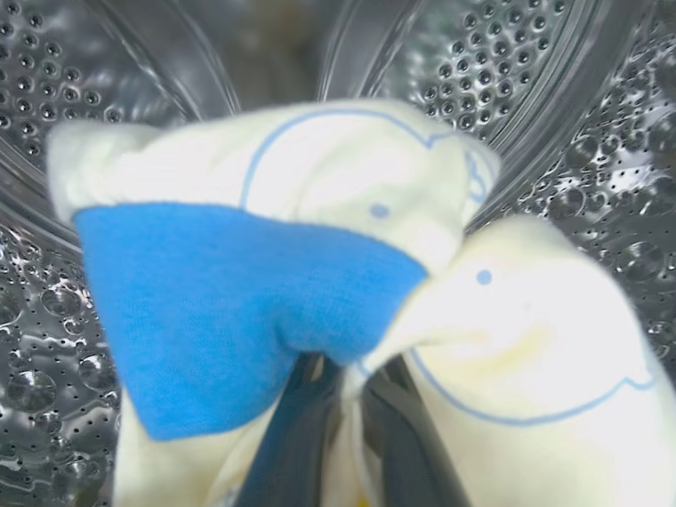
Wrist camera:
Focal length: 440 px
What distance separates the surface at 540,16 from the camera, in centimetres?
32.4 centimetres
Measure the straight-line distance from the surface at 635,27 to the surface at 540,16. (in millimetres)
66 millimetres
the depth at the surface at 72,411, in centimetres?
25.6 centimetres
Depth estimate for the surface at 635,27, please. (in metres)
0.295 metres
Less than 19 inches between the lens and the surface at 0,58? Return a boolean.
true
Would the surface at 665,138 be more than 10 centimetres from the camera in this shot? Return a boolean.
true
